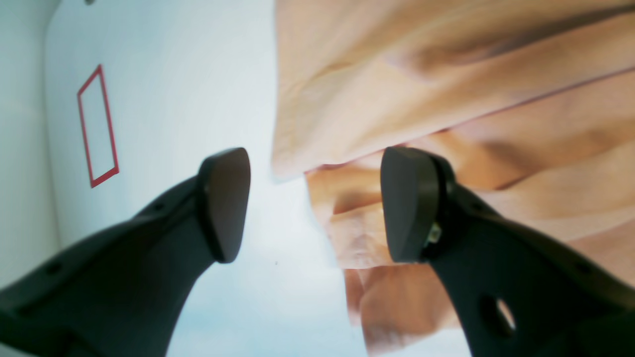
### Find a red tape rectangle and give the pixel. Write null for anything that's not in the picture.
88,139

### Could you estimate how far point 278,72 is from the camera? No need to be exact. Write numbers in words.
twenty-two centimetres

